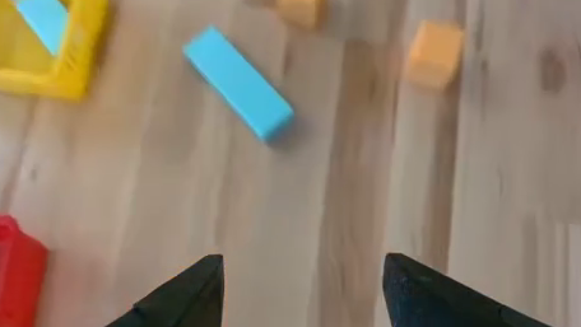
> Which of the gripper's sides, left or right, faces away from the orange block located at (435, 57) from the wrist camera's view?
left
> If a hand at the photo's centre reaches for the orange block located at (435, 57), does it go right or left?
right
